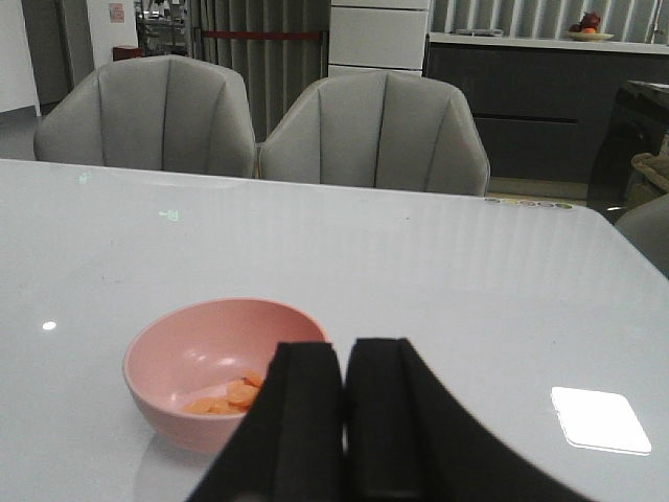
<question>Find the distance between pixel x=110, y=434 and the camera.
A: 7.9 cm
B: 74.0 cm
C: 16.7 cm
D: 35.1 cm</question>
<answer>D: 35.1 cm</answer>
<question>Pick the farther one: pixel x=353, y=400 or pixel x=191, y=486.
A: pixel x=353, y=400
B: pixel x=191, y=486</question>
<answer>B: pixel x=191, y=486</answer>
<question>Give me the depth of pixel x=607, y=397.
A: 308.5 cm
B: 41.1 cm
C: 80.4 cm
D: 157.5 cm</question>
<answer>B: 41.1 cm</answer>
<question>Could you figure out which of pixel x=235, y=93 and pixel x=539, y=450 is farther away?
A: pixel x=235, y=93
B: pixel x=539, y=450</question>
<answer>A: pixel x=235, y=93</answer>
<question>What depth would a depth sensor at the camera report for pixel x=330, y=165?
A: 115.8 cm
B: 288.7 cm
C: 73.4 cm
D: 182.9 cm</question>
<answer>A: 115.8 cm</answer>
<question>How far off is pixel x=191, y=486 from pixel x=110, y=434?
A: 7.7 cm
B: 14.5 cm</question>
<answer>A: 7.7 cm</answer>
